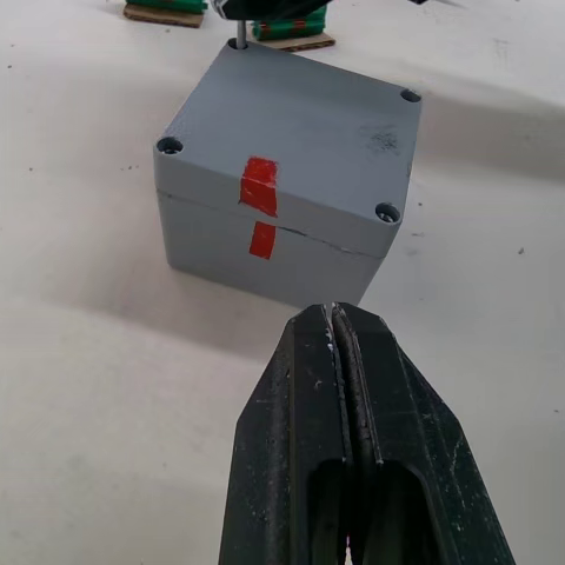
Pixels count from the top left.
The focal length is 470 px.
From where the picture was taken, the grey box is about 14.8 centimeters away.
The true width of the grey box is 7.2 centimeters.
